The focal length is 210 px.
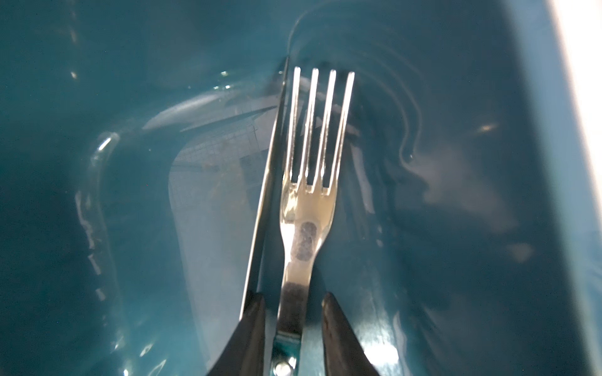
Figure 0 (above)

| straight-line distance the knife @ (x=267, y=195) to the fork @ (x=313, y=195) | 2cm. |
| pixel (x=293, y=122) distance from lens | 10cm. |
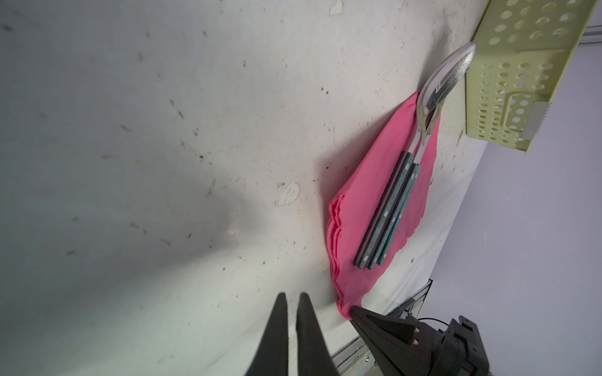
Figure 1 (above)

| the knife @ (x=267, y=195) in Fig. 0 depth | 10cm. |
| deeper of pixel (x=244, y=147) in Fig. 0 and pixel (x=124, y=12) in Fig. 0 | Pixel (x=244, y=147) in Fig. 0. |
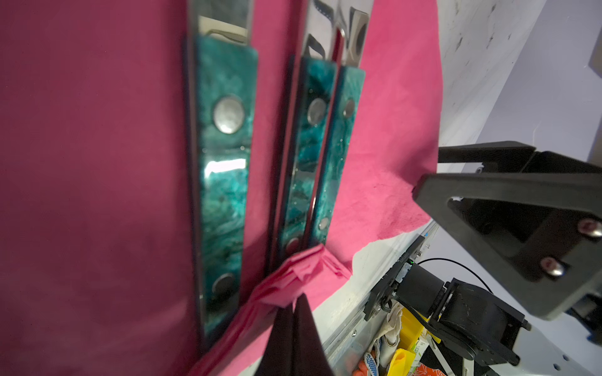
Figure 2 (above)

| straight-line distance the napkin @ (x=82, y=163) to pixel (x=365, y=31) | 8cm. |
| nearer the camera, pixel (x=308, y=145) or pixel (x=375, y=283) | Pixel (x=308, y=145). |
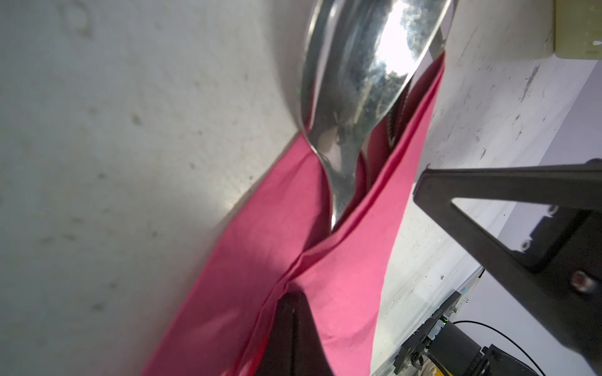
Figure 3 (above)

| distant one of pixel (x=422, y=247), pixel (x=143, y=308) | Pixel (x=422, y=247). |
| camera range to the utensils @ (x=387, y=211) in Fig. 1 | 21cm. |
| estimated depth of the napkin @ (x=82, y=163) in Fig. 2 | 4cm. |
